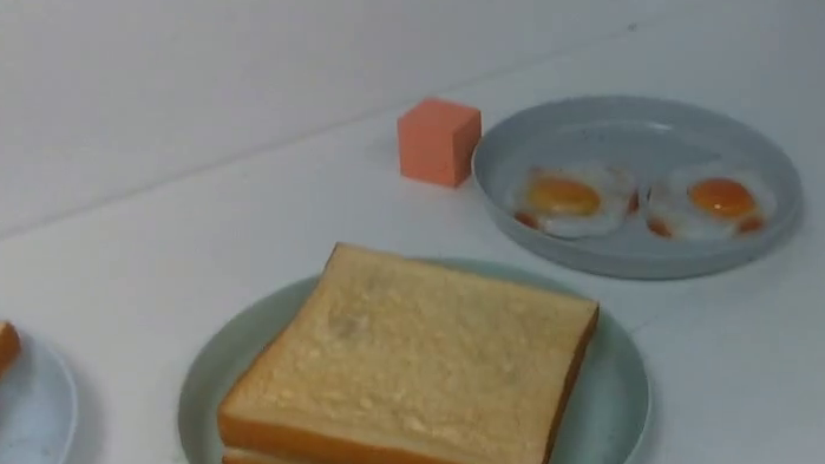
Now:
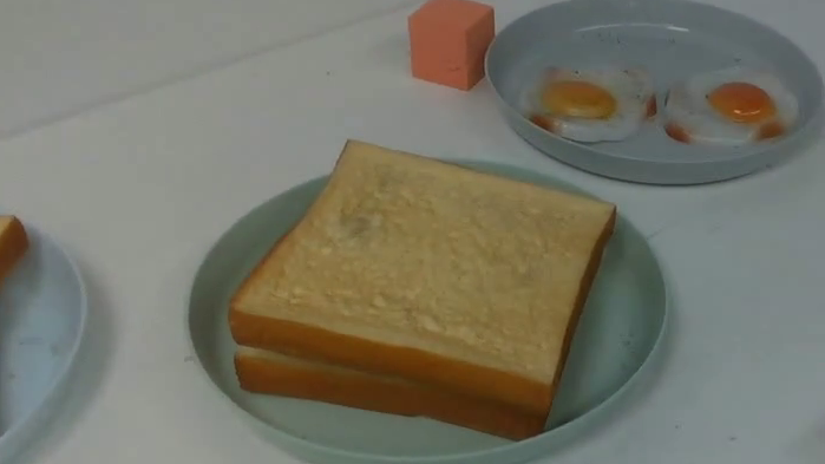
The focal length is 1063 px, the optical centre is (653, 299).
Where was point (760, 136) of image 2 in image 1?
[740, 230]
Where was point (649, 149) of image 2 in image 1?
[632, 244]
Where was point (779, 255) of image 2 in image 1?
[760, 348]
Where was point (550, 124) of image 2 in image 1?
[535, 221]
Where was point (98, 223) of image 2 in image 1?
[90, 325]
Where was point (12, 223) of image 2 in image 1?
[5, 328]
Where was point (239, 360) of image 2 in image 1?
[226, 461]
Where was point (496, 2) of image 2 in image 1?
[482, 105]
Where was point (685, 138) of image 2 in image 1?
[667, 233]
